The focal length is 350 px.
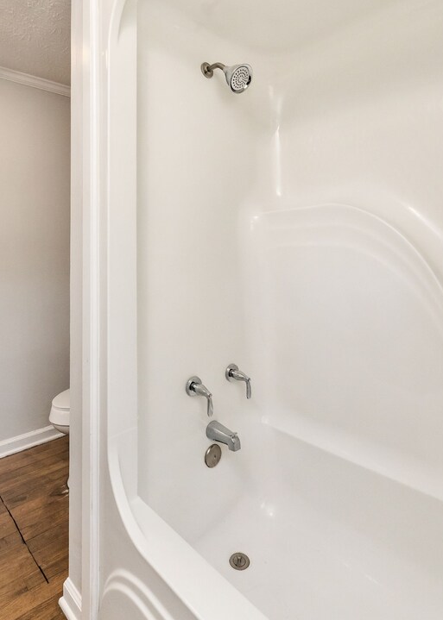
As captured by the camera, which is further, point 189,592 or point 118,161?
point 118,161

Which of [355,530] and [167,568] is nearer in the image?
[167,568]

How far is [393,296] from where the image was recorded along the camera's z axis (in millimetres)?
1340

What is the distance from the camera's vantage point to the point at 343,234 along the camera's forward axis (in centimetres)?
146

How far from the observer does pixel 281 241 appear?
168 centimetres

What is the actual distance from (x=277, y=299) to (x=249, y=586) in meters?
1.15

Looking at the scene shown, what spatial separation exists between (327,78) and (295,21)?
26 centimetres

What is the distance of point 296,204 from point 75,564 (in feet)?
5.63

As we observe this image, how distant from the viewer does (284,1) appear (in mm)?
1314

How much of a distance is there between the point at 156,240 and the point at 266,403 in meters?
0.97

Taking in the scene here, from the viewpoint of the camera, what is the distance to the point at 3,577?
1464 mm

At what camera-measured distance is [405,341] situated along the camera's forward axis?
1.31 metres

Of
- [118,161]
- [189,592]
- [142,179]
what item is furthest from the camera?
[142,179]

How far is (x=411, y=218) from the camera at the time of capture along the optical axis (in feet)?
4.32

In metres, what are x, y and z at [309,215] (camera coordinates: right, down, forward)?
(0.40, -0.43, 1.57)

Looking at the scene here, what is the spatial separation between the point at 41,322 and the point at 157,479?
61.5 inches

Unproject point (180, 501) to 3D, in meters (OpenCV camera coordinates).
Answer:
(-0.16, 0.76, 1.41)

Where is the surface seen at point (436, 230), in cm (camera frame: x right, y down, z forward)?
(78, -29, 127)

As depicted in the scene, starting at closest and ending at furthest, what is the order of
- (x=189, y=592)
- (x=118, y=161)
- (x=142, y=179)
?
1. (x=189, y=592)
2. (x=118, y=161)
3. (x=142, y=179)

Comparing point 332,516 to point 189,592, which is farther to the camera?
point 332,516

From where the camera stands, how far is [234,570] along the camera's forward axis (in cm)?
136

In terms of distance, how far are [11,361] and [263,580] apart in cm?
192

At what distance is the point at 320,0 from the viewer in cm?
131
